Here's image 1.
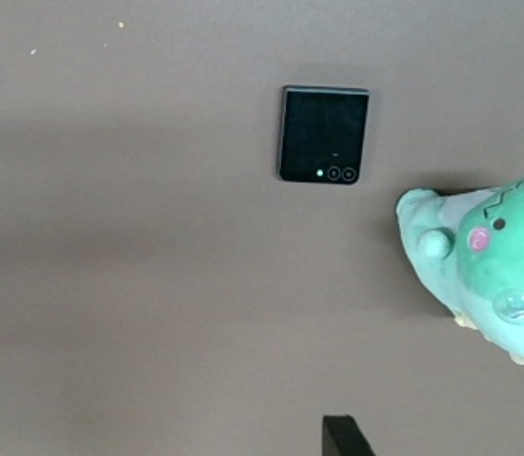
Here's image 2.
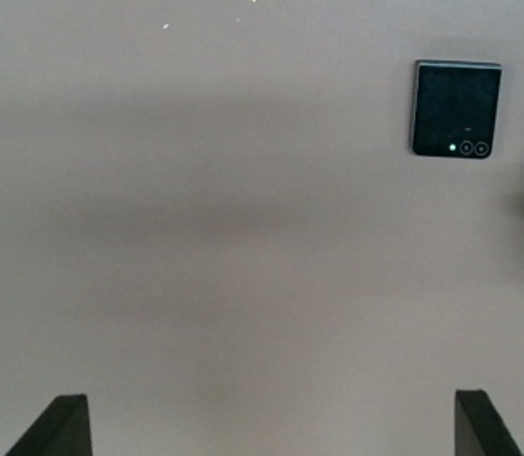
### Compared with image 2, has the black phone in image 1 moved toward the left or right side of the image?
left

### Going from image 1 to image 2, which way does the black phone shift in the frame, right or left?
right

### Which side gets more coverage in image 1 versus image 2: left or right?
right

